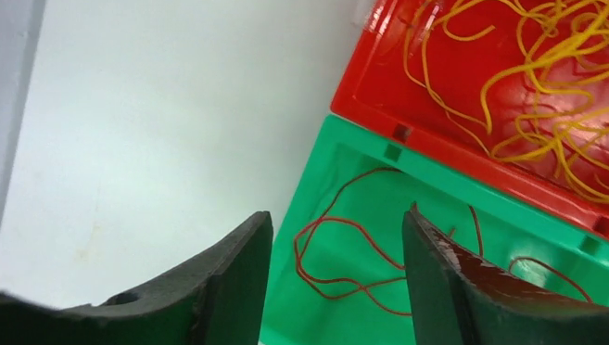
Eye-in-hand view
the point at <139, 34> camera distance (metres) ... 0.304
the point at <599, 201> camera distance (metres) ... 0.178
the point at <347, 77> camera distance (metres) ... 0.178
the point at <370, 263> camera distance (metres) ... 0.262
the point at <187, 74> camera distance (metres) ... 0.294
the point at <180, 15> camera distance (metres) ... 0.291
